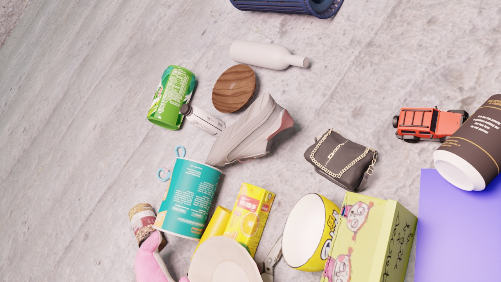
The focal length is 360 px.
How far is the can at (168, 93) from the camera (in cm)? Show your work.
Opposite edges: (183, 67), (161, 127)
True span ≈ 15.6 cm
Span in pixels = √((183 - 161)² + (127 - 67)²) = 64 px
Depth = focal length · true span / span in pixels = 360 · 15.6 / 64 = 87.8 cm
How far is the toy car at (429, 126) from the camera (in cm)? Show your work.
Opposite edges: (392, 119), (467, 119)
True span ≈ 11.2 cm
Span in pixels = 467 - 392 = 75 px
Depth = focal length · true span / span in pixels = 360 · 11.2 / 75 = 53.8 cm
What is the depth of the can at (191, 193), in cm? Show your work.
Opposite edges: (199, 162), (176, 236)
True span ≈ 15.5 cm
Span in pixels = √((199 - 176)² + (236 - 162)²) = 77 px
Depth = focal length · true span / span in pixels = 360 · 15.5 / 77 = 72.5 cm
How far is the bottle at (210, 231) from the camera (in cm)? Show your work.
Opposite edges: (218, 206), (192, 257)
True span ≈ 11.2 cm
Span in pixels = √((218 - 192)² + (257 - 206)²) = 57 px
Depth = focal length · true span / span in pixels = 360 · 11.2 / 57 = 70.7 cm
